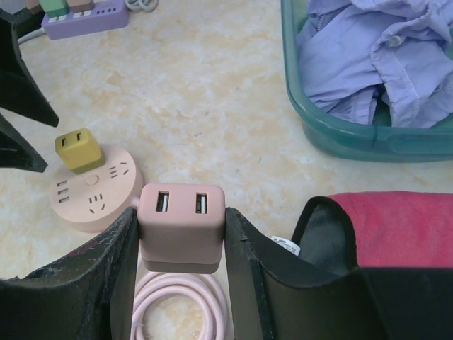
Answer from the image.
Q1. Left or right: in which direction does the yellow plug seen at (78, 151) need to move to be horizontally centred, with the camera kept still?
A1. Right.

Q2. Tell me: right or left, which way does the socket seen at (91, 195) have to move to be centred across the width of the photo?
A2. Right.

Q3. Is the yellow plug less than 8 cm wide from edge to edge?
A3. Yes.

